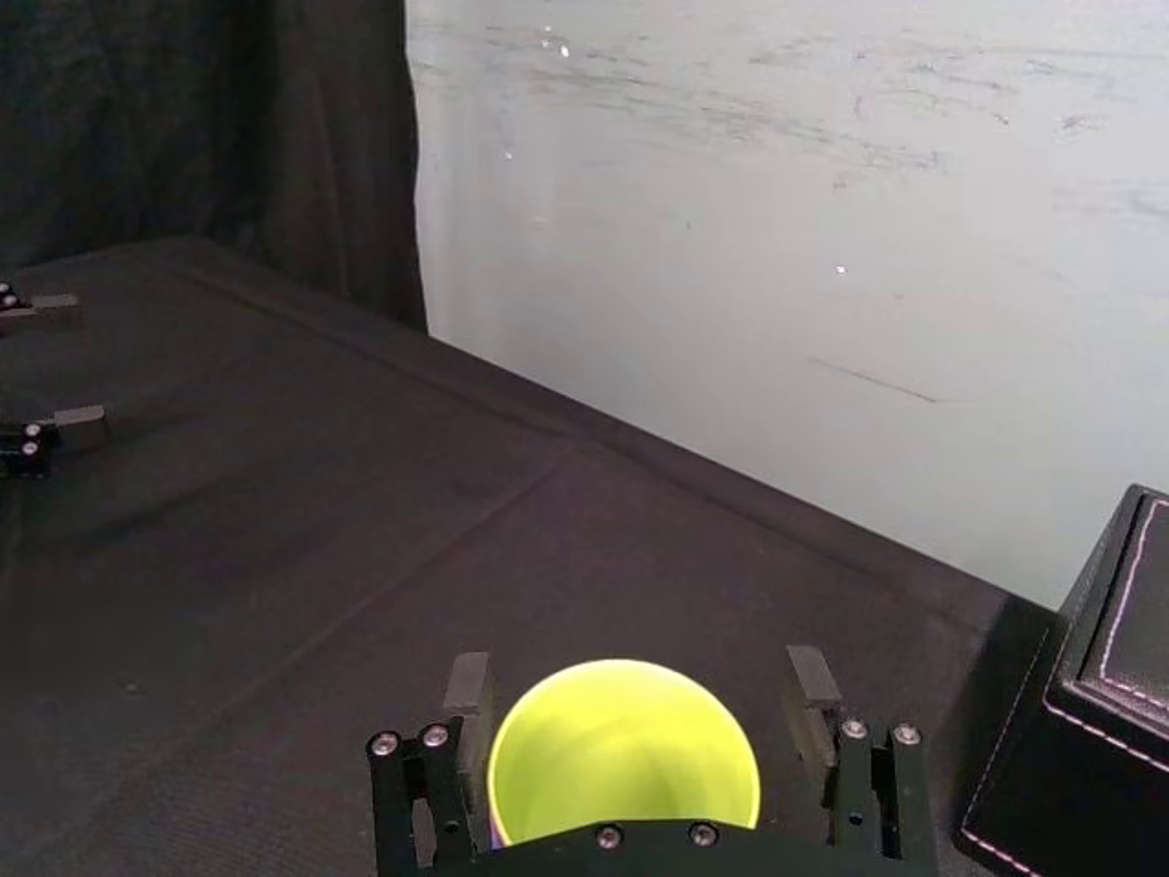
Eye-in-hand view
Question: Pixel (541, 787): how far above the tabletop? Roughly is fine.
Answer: 3 inches.

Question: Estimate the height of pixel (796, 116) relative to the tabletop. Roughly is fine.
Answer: 6 inches.

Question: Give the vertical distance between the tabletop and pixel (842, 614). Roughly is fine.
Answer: 0 inches.

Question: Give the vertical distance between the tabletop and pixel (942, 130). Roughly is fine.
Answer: 6 inches.

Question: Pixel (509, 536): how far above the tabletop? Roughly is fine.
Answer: 0 inches.

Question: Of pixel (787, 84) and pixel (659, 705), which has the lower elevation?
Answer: Pixel (659, 705).

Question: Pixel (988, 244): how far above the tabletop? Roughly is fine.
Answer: 4 inches.

